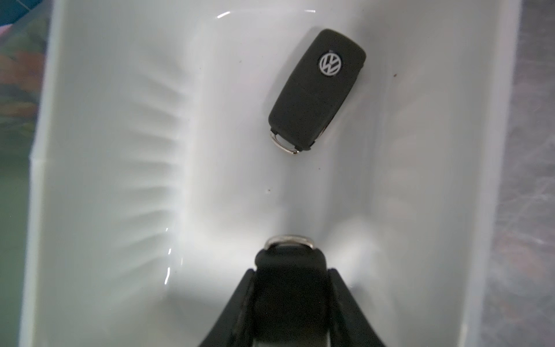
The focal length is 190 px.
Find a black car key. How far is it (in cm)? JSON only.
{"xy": [318, 84], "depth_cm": 11.4}
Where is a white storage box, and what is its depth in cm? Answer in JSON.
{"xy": [166, 187], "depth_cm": 13.6}
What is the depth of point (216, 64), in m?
0.140
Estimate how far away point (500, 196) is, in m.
0.116
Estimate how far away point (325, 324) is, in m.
0.076
